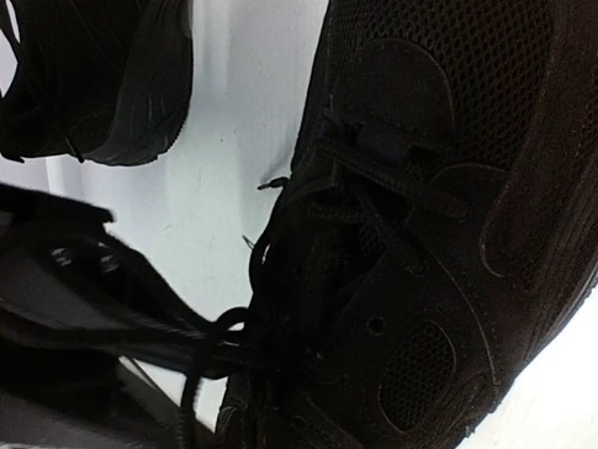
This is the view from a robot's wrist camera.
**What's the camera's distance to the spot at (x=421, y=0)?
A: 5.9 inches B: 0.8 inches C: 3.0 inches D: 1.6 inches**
C

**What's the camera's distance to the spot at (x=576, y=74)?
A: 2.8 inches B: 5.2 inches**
A

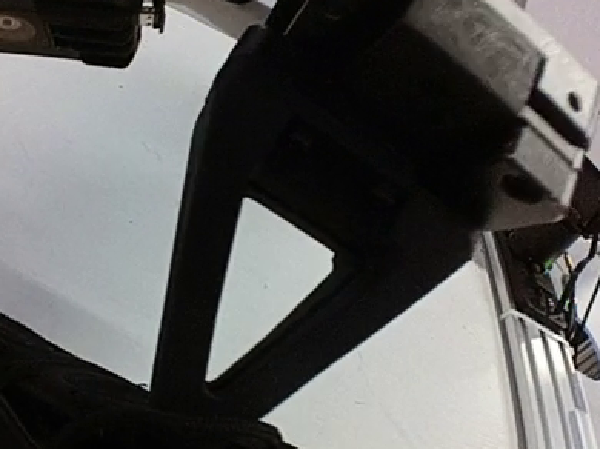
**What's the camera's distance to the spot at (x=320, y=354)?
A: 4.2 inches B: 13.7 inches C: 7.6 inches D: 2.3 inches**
A

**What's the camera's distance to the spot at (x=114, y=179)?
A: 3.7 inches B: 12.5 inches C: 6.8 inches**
B

